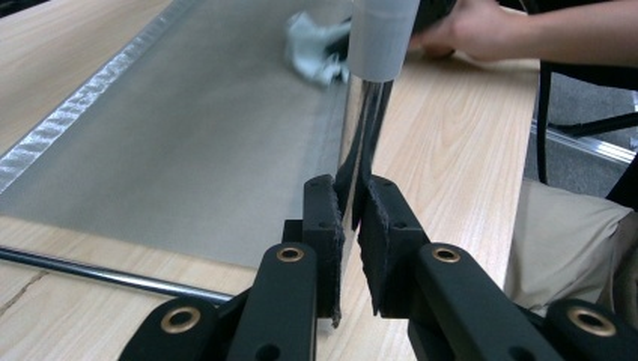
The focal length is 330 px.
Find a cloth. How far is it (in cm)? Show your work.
Pixel: (318, 65)
Opposite edges: (316, 83), (317, 26)
Apparent size = √((317 - 316)² + (83 - 26)²) = 57 px
Physical size ≈ 6.5 cm
Depth = focal length × physical size / apparent size = 330 × 6.5 / 57 = 37.6 cm
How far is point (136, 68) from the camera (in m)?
0.35
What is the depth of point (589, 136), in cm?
124.0
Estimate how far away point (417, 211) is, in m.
0.26
